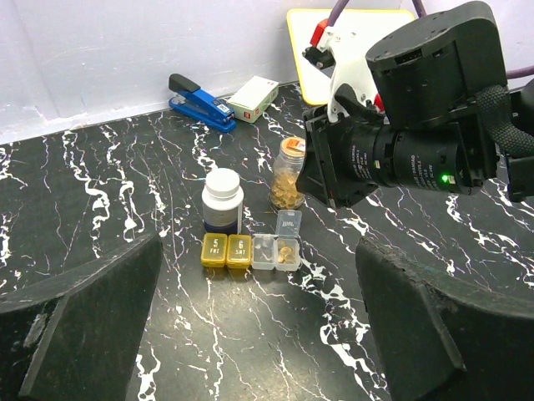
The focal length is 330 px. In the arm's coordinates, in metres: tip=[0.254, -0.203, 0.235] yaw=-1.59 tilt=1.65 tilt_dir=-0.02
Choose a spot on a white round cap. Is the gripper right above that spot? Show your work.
White round cap: at (221, 180)
Where the gripper would land: (238, 389)
Gap right in the image ≈ -0.033 m
Gap up in the image ≈ 0.192 m
Image right, in the arm's axes = (cos(yaw), sin(yaw)) = (cos(-1.59), sin(-1.59)) = (-0.019, -1.000)
Image up, in the arm's axes = (-sin(yaw), cos(yaw)) = (1.000, -0.019)
Move = gap right × image right + gap up × image up = -0.033 × (-0.019, -1.000) + 0.192 × (1.000, -0.019) = (0.193, 0.029) m
Goal = tip + move = (0.254, -0.203) + (0.193, 0.029) = (0.447, -0.174) m
Distance to move = √(0.193² + 0.029²) = 0.195 m
Lined up (within 0.02 m)? 0.195 ≥ 0.02, so no
